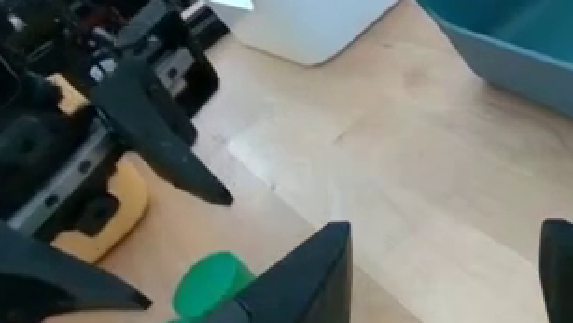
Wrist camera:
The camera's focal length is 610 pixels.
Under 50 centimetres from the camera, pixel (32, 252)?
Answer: Yes.
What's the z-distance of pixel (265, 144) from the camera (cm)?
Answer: About 42.1 centimetres.
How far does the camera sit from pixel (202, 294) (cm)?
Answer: About 22.8 centimetres.
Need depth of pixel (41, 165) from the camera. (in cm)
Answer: About 27.4 centimetres.
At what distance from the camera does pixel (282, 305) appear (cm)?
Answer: About 7.3 centimetres.
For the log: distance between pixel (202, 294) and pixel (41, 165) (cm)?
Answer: About 9.8 centimetres.
